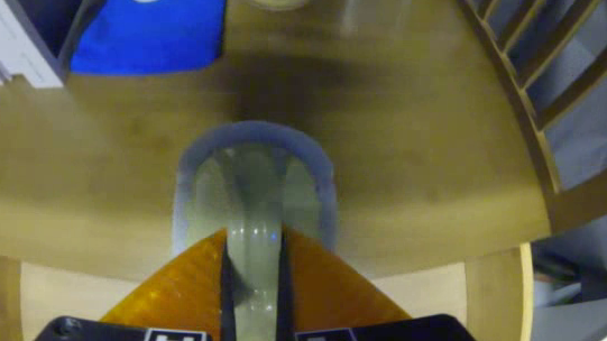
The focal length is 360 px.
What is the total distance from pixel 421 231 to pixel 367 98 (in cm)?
13.2

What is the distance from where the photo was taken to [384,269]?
0.798 feet

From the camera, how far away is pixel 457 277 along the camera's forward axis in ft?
1.15

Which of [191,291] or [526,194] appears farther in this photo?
[526,194]

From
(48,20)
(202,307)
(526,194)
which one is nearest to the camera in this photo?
(202,307)

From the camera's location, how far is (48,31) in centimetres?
22.5

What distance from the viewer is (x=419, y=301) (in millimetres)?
340

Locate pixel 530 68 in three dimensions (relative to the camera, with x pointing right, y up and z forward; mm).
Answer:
(207, 88, 266)

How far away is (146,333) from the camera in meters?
0.07

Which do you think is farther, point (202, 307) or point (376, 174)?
point (376, 174)

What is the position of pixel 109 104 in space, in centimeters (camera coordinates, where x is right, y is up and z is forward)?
(-16.1, 5.6, 26.5)

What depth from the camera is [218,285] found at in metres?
0.11

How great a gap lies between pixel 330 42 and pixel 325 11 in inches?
1.90

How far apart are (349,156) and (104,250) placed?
19.5cm

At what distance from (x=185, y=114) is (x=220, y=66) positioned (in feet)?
0.20

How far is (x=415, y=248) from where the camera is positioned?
0.25m

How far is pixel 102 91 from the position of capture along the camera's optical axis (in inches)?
10.58

